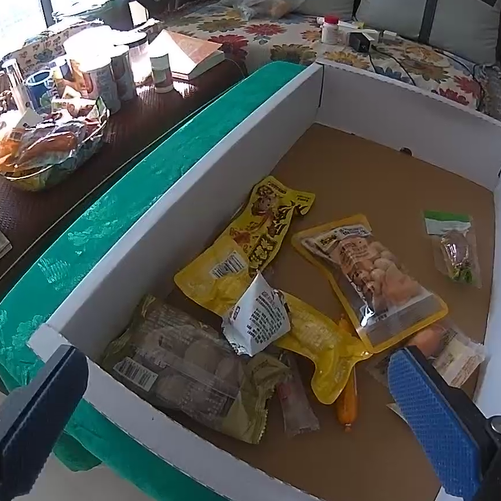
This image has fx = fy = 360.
**Question:** Suppose the cluttered worktop near (139, 120) got nudged directly away from the white sachet near (258, 317). Would it move to the left or right in the image?
**Answer:** left

**Question:** If you scatter-plot the objects' pixel coordinates on matplotlib's default y-up axes without inverting them, which of the white sachet near (258, 317) or the cluttered worktop near (139, 120) is plotted higher?
**Answer:** the white sachet

**Question:** Cutting a taut straight cable from the camera to each object, which object, the cluttered worktop near (139, 120) or the white sachet near (258, 317), gets the longer cable?
**Answer:** the cluttered worktop

**Question:** Cutting a taut straight cable from the camera to each object, which object, the cluttered worktop near (139, 120) or the white sachet near (258, 317), gets the longer cable?
**Answer:** the cluttered worktop

**Question:** Which way could the grey-green pack near (174, 363) slide in the image and risk hitting the white sachet near (258, 317), right or left?
**Answer:** right

